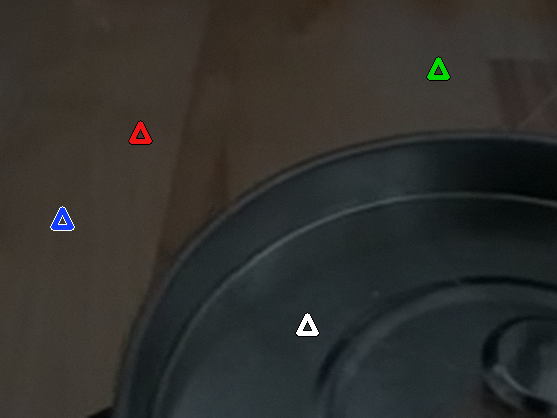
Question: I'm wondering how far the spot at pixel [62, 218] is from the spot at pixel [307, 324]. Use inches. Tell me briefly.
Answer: Looks like 6.2 in.

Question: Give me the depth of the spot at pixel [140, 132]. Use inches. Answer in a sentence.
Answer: The spot at pixel [140, 132] sits about 10.6 in away.

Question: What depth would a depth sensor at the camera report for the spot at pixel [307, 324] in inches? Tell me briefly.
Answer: Around 3.7 in.

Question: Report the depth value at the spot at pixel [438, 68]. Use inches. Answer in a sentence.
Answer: It's roughly 11.6 in from the lens.

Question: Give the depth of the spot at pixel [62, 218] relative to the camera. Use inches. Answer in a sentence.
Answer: I'd say 9.4 in.

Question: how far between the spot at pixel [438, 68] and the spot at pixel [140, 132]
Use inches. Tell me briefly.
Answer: About 3.9 in apart.

